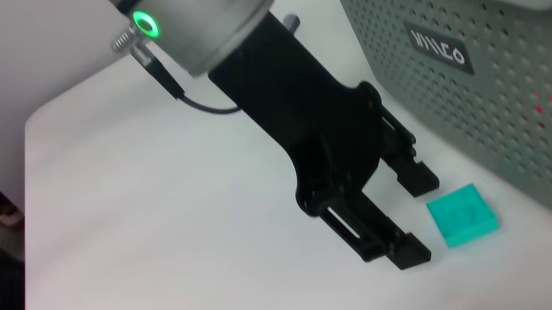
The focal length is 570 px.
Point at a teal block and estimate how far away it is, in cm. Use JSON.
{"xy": [461, 214], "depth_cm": 33.4}
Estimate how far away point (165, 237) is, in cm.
44.3
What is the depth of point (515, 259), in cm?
31.1
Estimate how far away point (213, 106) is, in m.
0.560
